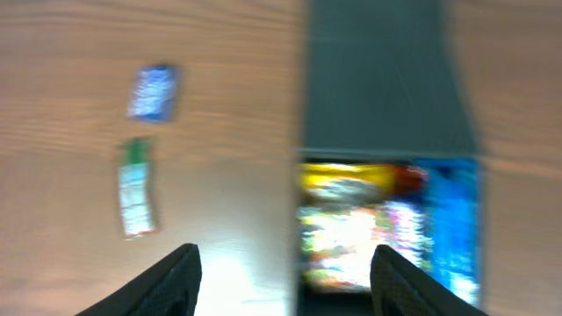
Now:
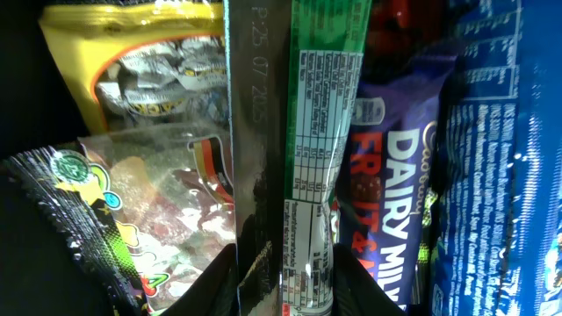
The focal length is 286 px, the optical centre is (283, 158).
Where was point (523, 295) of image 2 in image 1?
[464, 271]
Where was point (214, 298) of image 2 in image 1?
on the gripper
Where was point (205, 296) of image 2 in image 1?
on the gripper
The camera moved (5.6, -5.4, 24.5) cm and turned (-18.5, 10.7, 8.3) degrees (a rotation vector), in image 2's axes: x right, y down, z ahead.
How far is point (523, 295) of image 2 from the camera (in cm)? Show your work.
Same point in image 1: (464, 271)
Lens distortion: small
Corrected for the turn = (464, 271) rotated by (18.5, -10.7, -8.3) degrees = (395, 149)
Parallax in y = 149 - 295 = -146 px
Pixels from centre = 149 - 158 = -9 px
Depth = (focal length * move down - pixels from centre * move ahead) / parallax = (286 * (-5.4) - (-9) * 24.5) / (-146) = (-1544.4 - (-220.5)) / (-146) = -1323.9 / (-146) = 9.1 cm
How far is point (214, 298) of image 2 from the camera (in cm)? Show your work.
Same point in image 1: it moves with the camera, so can't triangulate
Depth ≈ 6.4 cm
